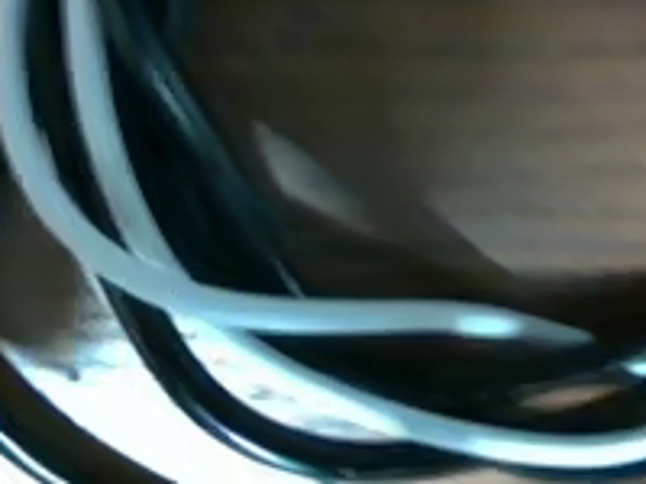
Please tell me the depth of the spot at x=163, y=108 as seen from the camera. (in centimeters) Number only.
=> 9.5
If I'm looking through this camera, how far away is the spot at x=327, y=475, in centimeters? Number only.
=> 12.1
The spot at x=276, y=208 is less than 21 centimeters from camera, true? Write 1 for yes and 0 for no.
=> 1
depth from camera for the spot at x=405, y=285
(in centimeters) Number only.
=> 11.8
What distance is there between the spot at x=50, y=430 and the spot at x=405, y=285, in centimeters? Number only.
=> 4.3
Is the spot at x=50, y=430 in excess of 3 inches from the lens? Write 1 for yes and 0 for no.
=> 1
